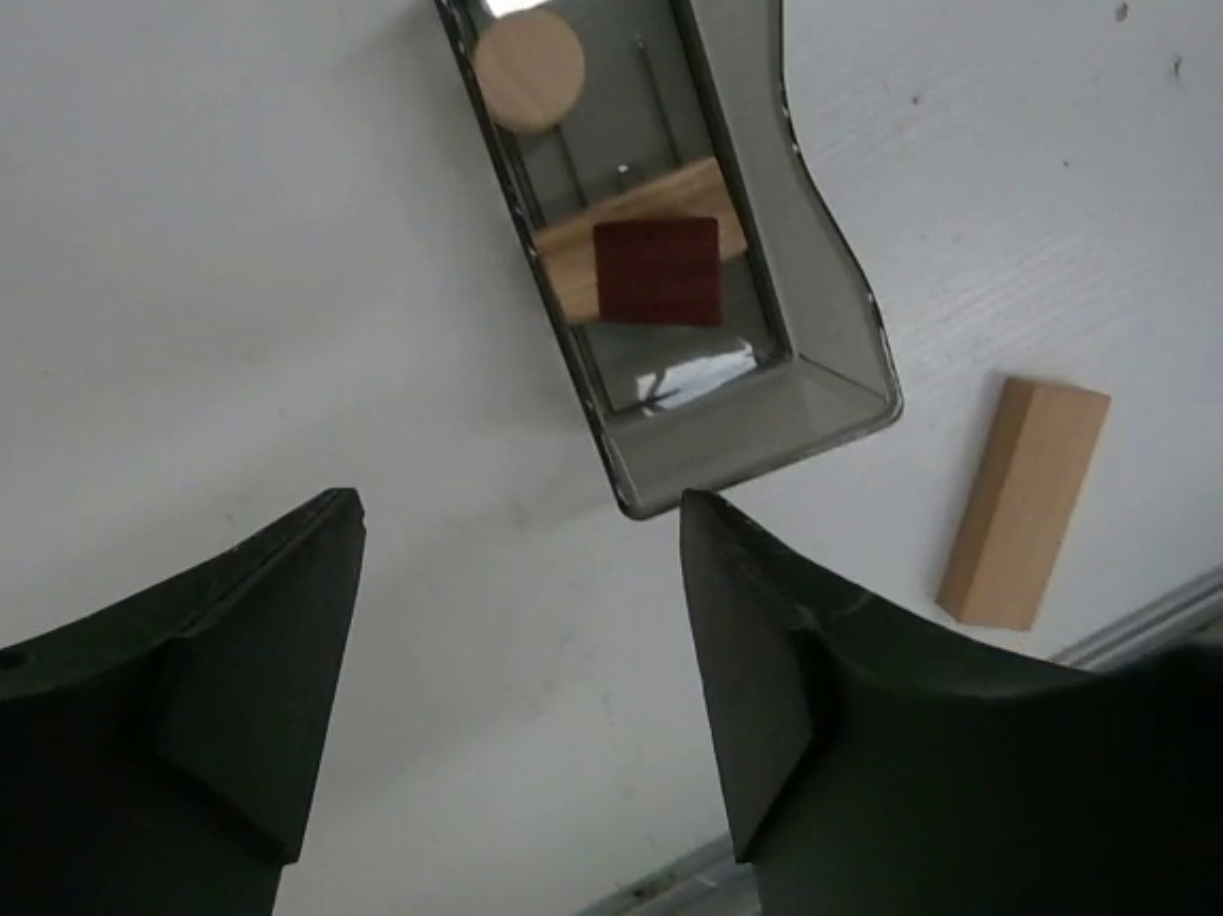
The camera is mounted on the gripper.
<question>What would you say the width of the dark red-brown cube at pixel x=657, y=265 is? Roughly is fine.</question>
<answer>roughly 36 mm</answer>
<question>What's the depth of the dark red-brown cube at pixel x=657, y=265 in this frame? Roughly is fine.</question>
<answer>roughly 240 mm</answer>
